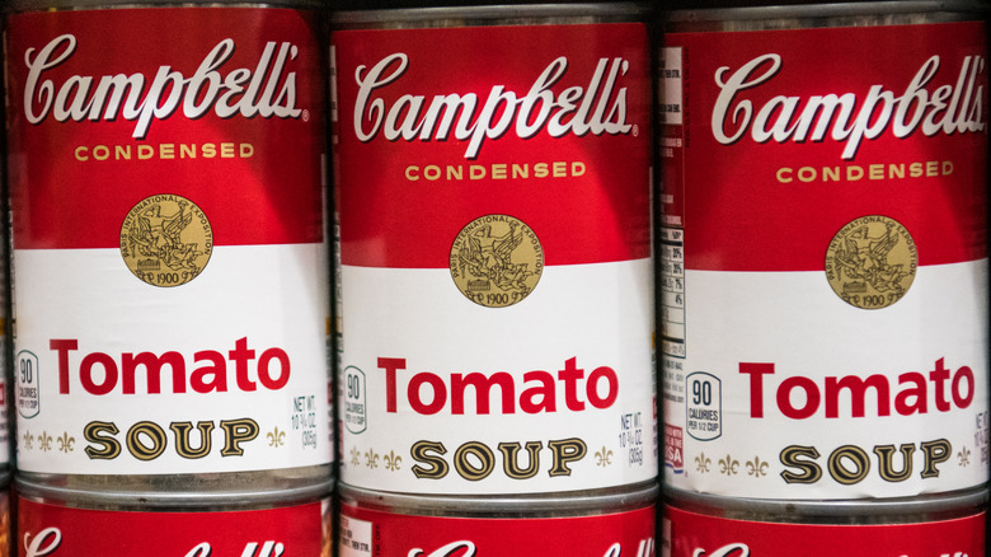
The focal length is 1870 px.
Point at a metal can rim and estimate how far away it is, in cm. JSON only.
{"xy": [836, 506], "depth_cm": 38.3}
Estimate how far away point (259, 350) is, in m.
0.389
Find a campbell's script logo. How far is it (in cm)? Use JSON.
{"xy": [161, 88], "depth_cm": 38.1}
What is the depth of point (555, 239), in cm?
38.0
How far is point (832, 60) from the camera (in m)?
0.375
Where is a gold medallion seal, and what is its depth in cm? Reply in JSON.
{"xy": [872, 262], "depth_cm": 37.7}
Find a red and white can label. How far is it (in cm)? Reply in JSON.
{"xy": [823, 260], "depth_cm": 37.8}
